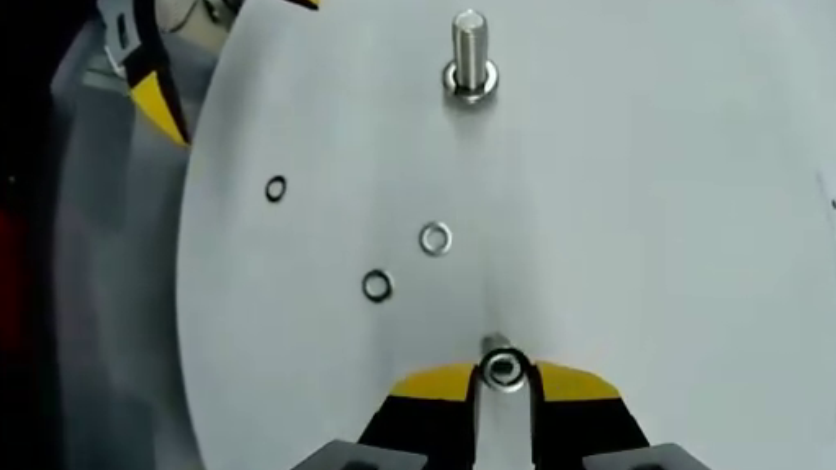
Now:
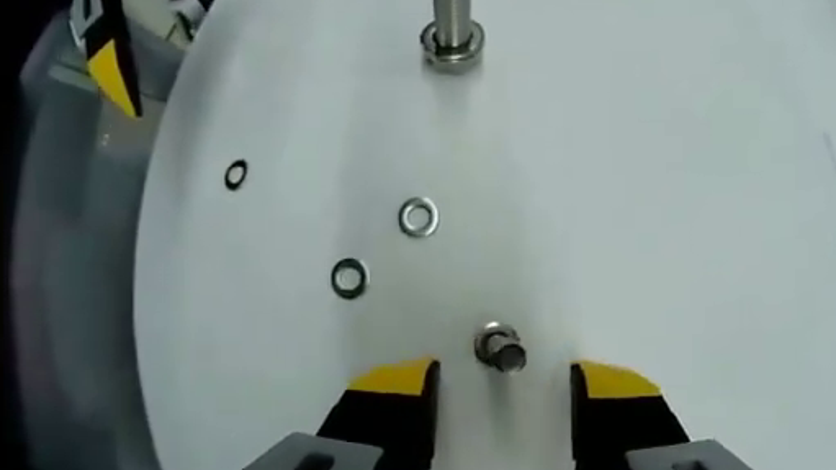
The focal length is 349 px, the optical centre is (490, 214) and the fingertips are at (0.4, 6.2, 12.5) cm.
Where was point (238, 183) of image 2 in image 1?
[278, 197]
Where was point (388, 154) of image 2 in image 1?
[411, 181]
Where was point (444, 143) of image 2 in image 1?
[460, 173]
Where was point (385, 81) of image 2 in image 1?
[408, 112]
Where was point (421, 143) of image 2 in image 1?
[440, 173]
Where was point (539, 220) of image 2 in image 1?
[540, 246]
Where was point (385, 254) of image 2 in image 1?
[407, 268]
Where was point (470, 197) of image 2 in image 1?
[482, 223]
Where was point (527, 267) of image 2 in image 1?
[528, 286]
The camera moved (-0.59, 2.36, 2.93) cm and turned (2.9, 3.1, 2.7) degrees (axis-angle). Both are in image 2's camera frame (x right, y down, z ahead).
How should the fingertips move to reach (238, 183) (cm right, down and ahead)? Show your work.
Match in image 1: (278, 197)
Lens distortion: too large to triangulate
Depth ≈ 16.2 cm
Right of the camera ≈ -14.5 cm
Down from the camera ≈ -1.8 cm
From the fingertips = (right, down, depth) − fingertips = (-14.5, -1.8, 16.2) − (0.4, 6.2, 12.5) = (-14.9, -8.0, 3.7) cm
Between the fingers? no
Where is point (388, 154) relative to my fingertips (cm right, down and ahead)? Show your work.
Match in image 1: (411, 181)
Lens distortion: small
With the camera's turn undone = (411, 181) rotated by (-2.9, -3.1, -2.7) degrees = (390, 203)
Disparity in y = 203 − 154 = 49 px
Pixels from centre = 203 − 214 = -11 px
Depth = (focal length × move down − pixels from centre × move ahead) / disparity = (349 × 2.36 − (-11) × 2.93) / 49 = (823.64 − (-32.23)) / 49 = 855.87 / 49 = 17.5 cm
Right of the camera ≈ -5.3 cm
Down from the camera ≈ -3.1 cm
From the fingertips = (right, down, depth) − fingertips = (-5.3, -3.1, 17.5) − (0.4, 6.2, 12.5) = (-5.7, -9.3, 5.0) cm
Between the fingers? no
